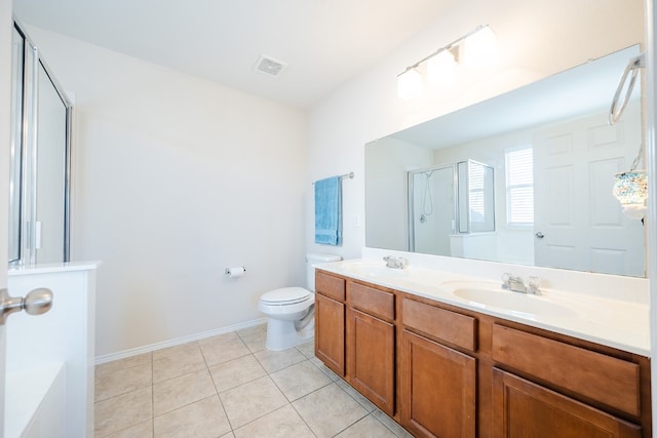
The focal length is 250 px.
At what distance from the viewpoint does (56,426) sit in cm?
98

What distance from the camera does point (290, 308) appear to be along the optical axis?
2127mm

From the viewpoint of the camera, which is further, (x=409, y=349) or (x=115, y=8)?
(x=115, y=8)

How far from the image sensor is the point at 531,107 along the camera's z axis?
4.24 ft

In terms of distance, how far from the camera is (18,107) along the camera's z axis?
1.23 m

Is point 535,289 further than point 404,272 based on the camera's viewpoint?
No

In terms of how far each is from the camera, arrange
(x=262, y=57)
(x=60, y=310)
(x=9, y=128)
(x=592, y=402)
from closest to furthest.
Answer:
(x=9, y=128) → (x=592, y=402) → (x=60, y=310) → (x=262, y=57)

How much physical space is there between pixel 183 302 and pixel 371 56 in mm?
2665

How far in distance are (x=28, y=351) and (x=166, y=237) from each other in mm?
1301

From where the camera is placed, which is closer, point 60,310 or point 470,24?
point 60,310

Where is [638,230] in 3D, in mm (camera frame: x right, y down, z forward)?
(1234, 45, 1010)

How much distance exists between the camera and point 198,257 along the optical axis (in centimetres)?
237

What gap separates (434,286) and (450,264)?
0.37 m

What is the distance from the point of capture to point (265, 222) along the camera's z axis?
9.05 feet

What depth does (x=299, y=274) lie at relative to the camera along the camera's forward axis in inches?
118

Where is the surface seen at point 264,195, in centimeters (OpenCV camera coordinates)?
(-70, -26, 275)

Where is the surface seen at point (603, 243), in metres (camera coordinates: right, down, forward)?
(1.18, 0.11, 1.09)

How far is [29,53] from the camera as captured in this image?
126 cm

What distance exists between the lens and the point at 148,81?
85.3 inches

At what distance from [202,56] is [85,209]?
4.95 ft

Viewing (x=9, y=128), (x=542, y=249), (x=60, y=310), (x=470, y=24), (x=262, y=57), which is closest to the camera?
(x=9, y=128)

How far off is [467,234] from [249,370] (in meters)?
1.81

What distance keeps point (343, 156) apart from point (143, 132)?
174 centimetres
